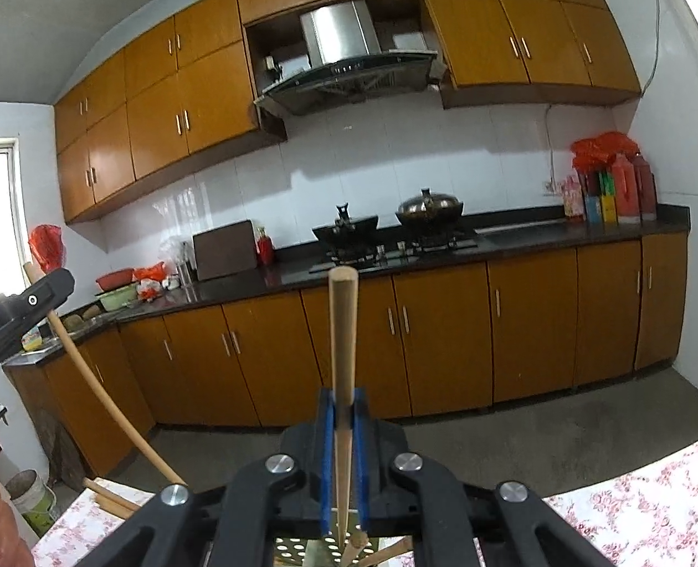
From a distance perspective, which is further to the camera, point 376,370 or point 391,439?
point 376,370

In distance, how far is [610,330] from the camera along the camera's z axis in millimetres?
1225

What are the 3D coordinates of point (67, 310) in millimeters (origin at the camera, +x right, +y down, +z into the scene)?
(-1937, 135, 1746)

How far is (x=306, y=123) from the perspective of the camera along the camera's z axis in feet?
5.911

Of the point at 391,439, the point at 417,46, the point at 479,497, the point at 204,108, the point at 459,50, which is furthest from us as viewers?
the point at 417,46

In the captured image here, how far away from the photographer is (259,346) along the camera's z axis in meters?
1.493

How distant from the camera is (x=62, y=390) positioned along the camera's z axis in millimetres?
1151

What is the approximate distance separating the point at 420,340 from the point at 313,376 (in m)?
0.510

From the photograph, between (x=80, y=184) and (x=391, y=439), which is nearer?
(x=391, y=439)

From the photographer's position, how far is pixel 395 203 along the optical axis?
5.992 ft

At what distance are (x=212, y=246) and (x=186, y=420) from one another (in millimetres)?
1067

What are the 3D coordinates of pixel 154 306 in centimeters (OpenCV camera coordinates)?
(-106.5, 10.9, 165.2)

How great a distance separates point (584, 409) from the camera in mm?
1233

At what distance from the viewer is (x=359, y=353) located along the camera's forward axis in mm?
1436

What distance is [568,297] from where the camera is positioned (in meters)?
1.237

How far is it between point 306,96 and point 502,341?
145.0 centimetres

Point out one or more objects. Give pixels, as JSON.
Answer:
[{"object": "floral tablecloth", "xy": [677, 534]}]

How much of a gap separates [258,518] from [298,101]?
5.860 ft
